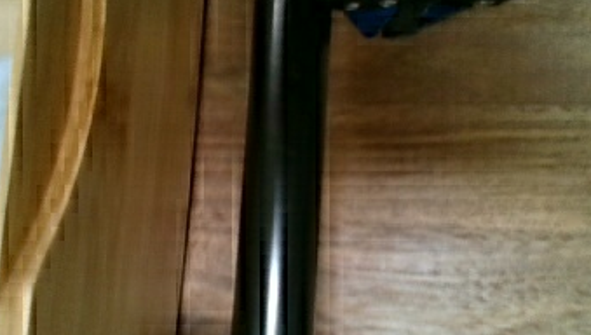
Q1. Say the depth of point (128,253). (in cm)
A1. 15.7cm.

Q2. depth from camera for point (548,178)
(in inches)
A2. 7.5in.

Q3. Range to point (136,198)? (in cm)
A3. 16.3cm.

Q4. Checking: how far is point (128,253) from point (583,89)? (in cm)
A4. 16.3cm.

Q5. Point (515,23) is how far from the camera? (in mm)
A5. 201mm.

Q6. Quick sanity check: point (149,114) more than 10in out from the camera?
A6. No.

